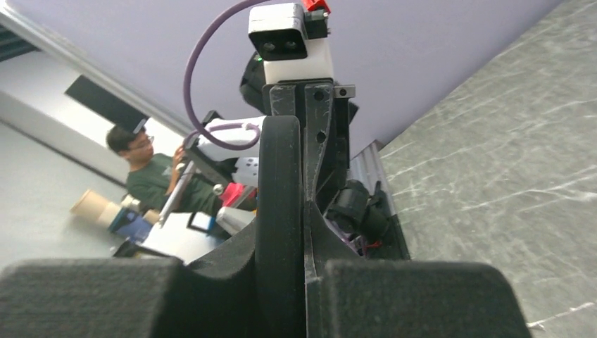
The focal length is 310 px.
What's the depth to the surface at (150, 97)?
Approximately 779 millimetres.
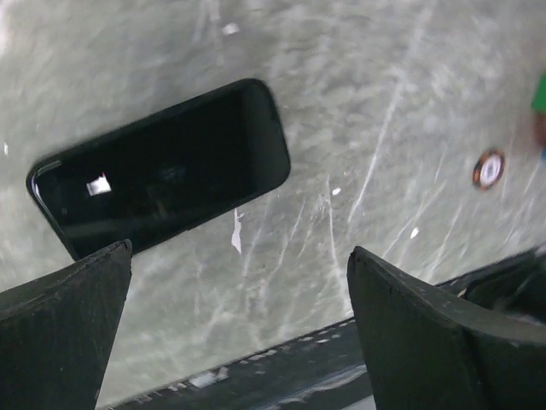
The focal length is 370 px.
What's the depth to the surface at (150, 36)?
Approximately 201 millimetres.
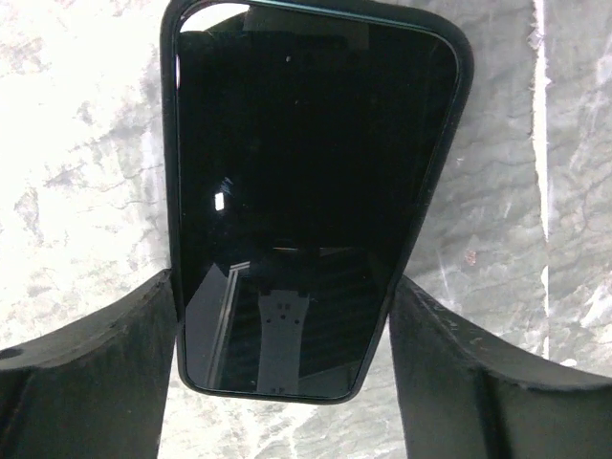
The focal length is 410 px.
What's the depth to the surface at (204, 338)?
Approximately 148 millimetres.
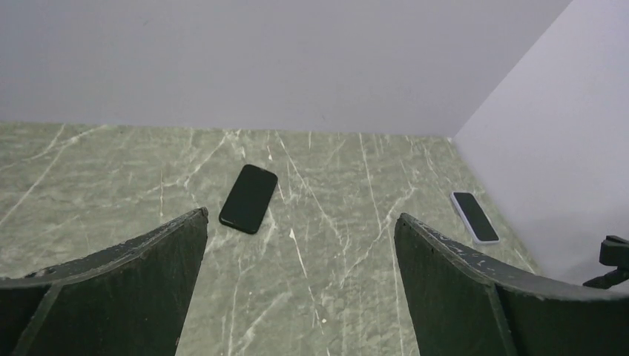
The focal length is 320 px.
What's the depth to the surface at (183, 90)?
Approximately 632 millimetres.
